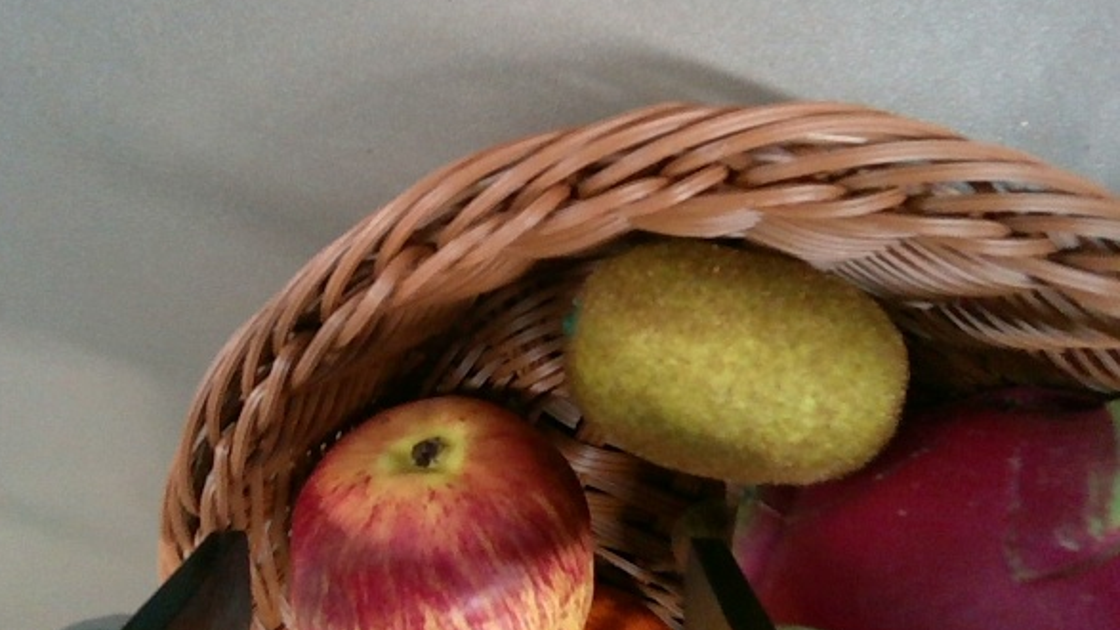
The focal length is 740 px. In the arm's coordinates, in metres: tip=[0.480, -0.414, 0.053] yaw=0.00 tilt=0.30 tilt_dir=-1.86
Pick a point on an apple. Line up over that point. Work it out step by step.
Apple: pixel (439, 566)
Going straight down, the gripper lands at: (469, 579)
Error right in the image ≈ -0.002 m
Error up in the image ≈ 0.019 m
Image right, in the arm's axes = (cos(yaw), sin(yaw)) = (cos(0.00), sin(0.00)) = (1.000, 0.000)
Image up, in the arm's axes = (-sin(yaw), cos(yaw)) = (0.000, 1.000)
Move = error right · image right + error up · image up = -0.002 · (1.000, 0.000) + 0.019 · (0.000, 1.000) = (-0.002, 0.019) m
New position = tip + move = (0.480, -0.414) + (-0.002, 0.019) = (0.478, -0.395) m
Length of the move = √((-0.002)² + 0.019²) = 0.019 m
Lined up before moving (within 0.02 m)? 0.019 < 0.02, so yes
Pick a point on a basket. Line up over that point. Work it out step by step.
Basket: pixel (474, 243)
Going straight down, the gripper lands at: (469, 579)
Error right in the image ≈ 0.006 m
Error up in the image ≈ 0.082 m
Image right, in the arm's axes = (cos(yaw), sin(yaw)) = (cos(0.00), sin(0.00)) = (1.000, 0.000)
Image up, in the arm's axes = (-sin(yaw), cos(yaw)) = (0.000, 1.000)
Move = error right · image right + error up · image up = 0.006 · (1.000, 0.000) + 0.082 · (0.000, 1.000) = (0.006, 0.082) m
New position = tip + move = (0.480, -0.414) + (0.006, 0.082) = (0.486, -0.332) m
Length of the move = √(0.006² + 0.082²) = 0.082 m
Lined up before moving (within 0.02 m)? 0.082 ≥ 0.02, so no
